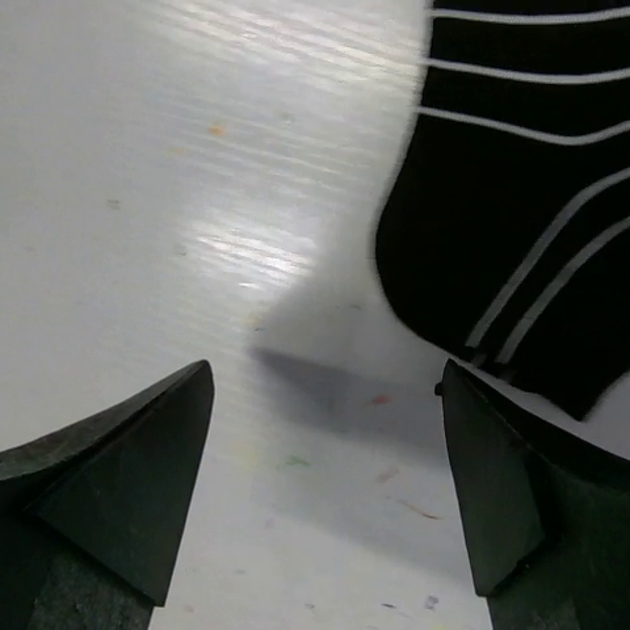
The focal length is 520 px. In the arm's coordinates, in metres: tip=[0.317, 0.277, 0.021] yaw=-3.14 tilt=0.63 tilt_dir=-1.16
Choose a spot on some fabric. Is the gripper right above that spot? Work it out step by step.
Fabric: pixel (565, 222)
Spot straight below the gripper: (334, 365)
Offset right in the picture: about 0.060 m
Offset up in the picture: about 0.045 m
Picture right, in the arm's axes = (cos(yaw), sin(yaw)) = (cos(-3.14), sin(-3.14)) = (-1.000, -0.002)
Picture up, in the arm's axes = (-sin(yaw), cos(yaw)) = (0.002, -1.000)
Move = offset right * picture right + offset up * picture up = 0.060 * (-1.000, -0.002) + 0.045 * (0.002, -1.000) = (-0.060, -0.045) m
Goal = tip + move = (0.317, 0.277) + (-0.060, -0.045) = (0.257, 0.232) m
Length of the move = sqrt((-0.060)^2 + (-0.045)^2) = 0.075 m
Lined up (within 0.02 m)? 0.075 >= 0.02, so no
